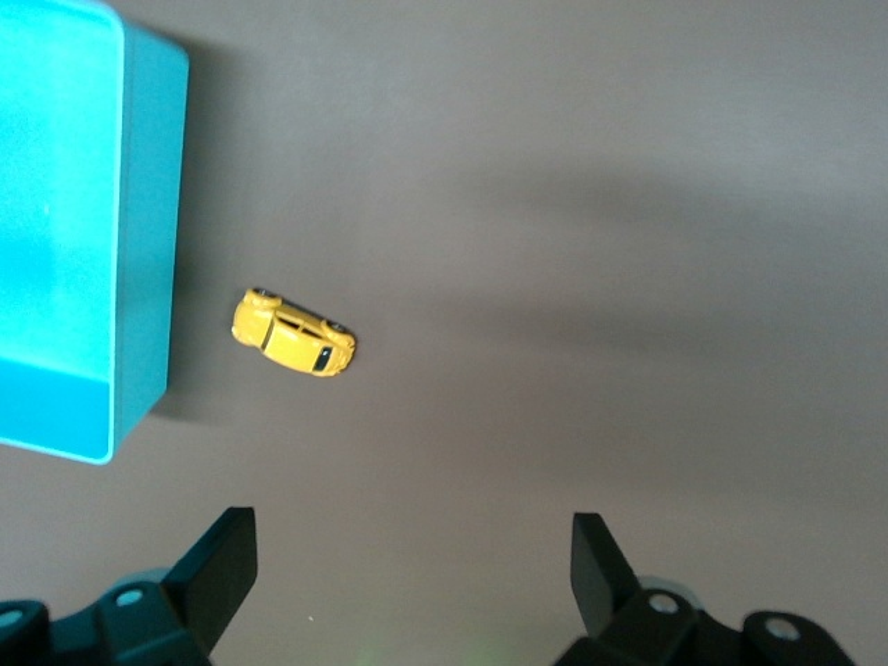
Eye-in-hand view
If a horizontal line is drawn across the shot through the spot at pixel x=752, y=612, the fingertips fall above it.
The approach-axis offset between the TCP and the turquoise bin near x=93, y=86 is 11 inches.
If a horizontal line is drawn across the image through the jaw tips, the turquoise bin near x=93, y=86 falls above it.
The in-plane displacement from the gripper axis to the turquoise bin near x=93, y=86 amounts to 10 inches left and 9 inches up.
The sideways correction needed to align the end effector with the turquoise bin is 10 inches left.
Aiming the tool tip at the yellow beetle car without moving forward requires 5 inches left and 2 inches up.
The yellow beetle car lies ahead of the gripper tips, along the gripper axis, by 12 inches.
